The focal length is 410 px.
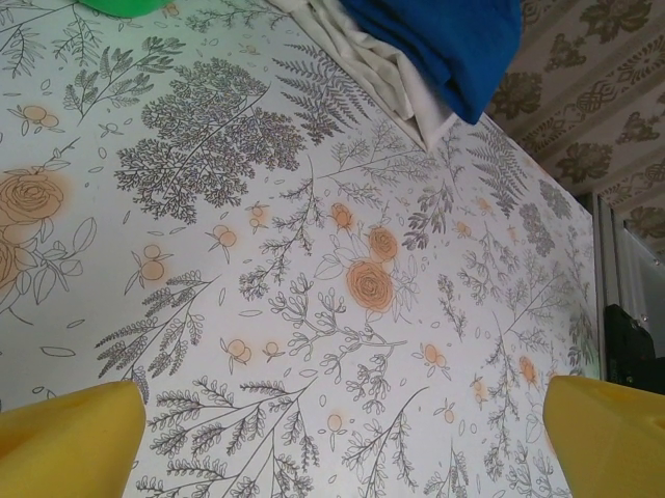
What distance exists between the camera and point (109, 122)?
0.775 feet

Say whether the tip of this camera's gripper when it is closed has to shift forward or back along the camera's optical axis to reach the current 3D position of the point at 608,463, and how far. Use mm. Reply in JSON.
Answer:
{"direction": "back", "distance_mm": 20}

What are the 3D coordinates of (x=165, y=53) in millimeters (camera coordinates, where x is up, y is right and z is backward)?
(139, -120, -283)

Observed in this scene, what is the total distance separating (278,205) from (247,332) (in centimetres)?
9.2

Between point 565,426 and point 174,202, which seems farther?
point 174,202

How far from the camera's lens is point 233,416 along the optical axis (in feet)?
0.657

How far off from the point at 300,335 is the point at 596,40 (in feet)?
1.600

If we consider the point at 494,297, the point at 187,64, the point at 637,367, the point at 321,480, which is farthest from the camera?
the point at 637,367

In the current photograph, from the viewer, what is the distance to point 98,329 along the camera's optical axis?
187 millimetres

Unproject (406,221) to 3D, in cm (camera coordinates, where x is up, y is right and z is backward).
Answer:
(2.4, 5.9, -33.9)

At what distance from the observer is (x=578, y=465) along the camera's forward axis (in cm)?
8.3

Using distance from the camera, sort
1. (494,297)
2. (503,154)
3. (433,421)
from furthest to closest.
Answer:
(503,154), (494,297), (433,421)

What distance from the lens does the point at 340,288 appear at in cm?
27.1

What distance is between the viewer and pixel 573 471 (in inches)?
3.34

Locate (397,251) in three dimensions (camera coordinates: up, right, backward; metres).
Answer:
(-0.002, 0.048, -0.316)

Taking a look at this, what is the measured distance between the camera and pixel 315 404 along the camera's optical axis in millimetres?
226

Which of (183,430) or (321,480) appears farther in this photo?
(321,480)

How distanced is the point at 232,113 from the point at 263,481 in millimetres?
235

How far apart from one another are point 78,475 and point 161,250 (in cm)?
15.9

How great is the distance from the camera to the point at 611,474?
7.3 cm

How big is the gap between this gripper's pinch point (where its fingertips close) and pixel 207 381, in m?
0.130

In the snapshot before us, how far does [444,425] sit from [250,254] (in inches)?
6.61

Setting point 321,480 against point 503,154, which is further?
point 503,154

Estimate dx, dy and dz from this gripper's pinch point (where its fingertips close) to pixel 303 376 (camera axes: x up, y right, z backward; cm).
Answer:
(-3.8, -2.0, -13.6)

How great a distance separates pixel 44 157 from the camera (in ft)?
0.683

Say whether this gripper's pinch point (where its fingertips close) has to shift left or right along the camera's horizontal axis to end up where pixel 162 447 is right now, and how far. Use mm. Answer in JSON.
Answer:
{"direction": "left", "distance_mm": 79}

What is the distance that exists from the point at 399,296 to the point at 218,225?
0.449ft
